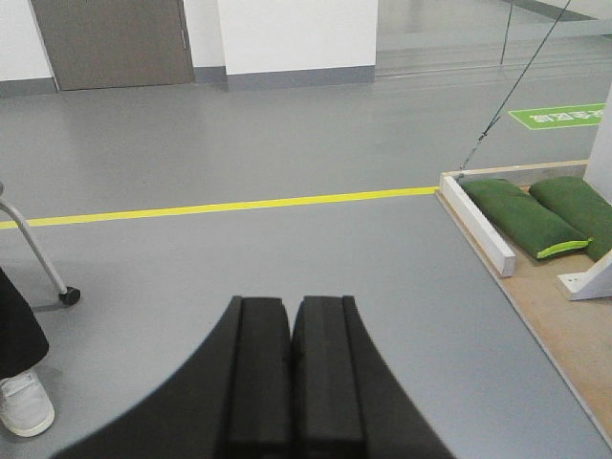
[INFO] Distance (the point at 297,109, the chair caster at 68,295): 5.6 feet.
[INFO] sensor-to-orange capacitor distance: Orange capacitor not found.
